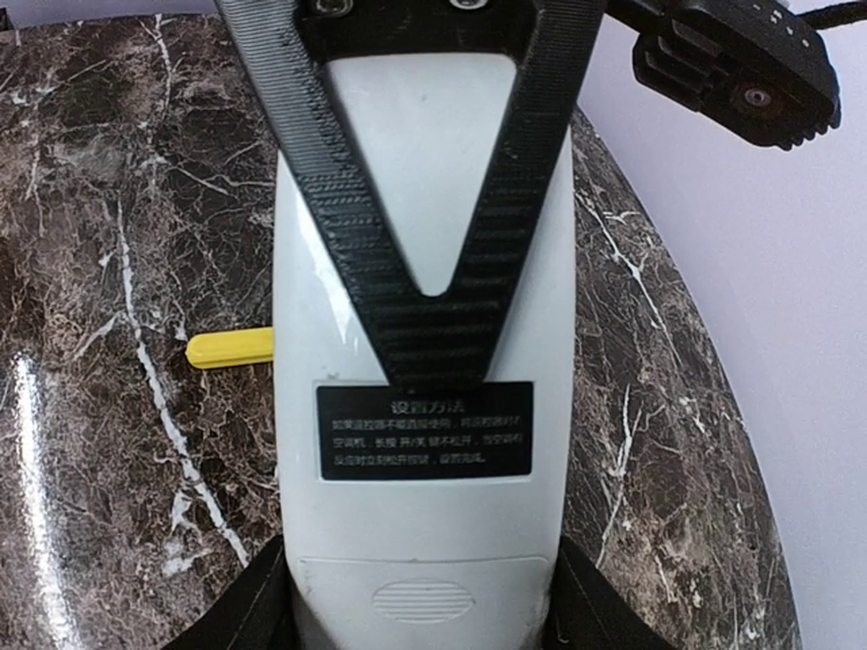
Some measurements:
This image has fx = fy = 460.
To slide the yellow-handled screwdriver at <245, 345> away from the black rectangular label at <381, 434>, which way do I push it, left or right, from the camera's view?
A: left B: right
Answer: A
To list the black rectangular label at <381, 434> after the yellow-handled screwdriver at <245, 345> when naming things across the image from one edge to the other, which edge, right or left, do you begin at?
A: right B: left
Answer: B
